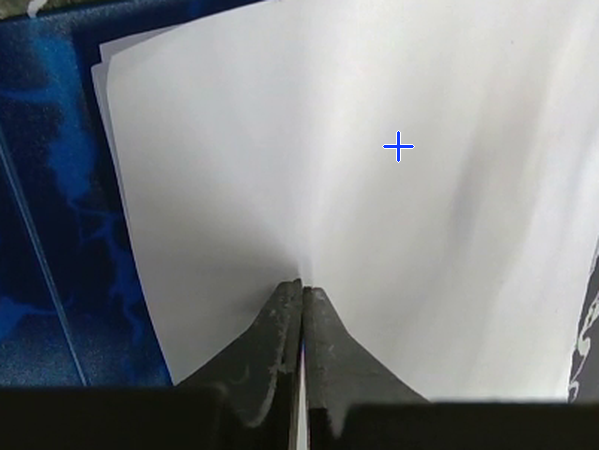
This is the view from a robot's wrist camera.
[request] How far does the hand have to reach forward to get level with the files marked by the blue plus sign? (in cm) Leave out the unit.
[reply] 3.5
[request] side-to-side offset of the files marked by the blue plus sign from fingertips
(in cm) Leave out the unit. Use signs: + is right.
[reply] 2.5
